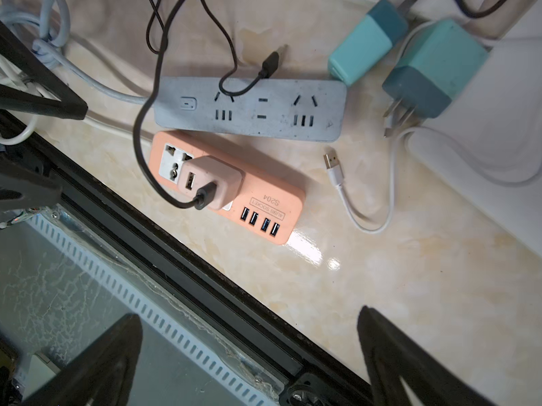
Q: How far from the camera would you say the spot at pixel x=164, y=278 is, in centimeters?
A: 29.6 centimeters
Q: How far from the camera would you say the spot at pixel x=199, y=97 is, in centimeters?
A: 20.0 centimeters
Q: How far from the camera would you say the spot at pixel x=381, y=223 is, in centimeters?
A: 22.6 centimeters
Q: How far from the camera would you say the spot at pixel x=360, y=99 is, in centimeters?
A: 20.3 centimeters
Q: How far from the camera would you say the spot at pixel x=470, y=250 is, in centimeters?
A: 21.9 centimeters
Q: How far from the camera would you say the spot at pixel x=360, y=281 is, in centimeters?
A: 24.4 centimeters
